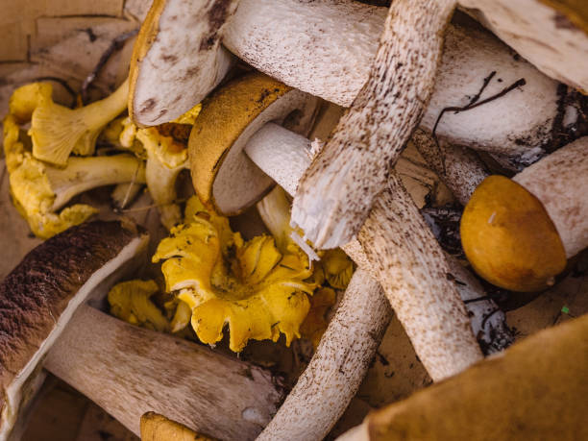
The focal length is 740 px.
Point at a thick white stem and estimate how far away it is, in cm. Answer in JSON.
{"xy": [406, 273], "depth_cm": 24.2}
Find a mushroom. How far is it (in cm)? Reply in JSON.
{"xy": [529, 221], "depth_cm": 23.6}
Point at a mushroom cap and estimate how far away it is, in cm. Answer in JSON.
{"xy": [232, 135], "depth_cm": 28.4}
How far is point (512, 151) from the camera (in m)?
0.274
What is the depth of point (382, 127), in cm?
23.9
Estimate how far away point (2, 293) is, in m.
0.298
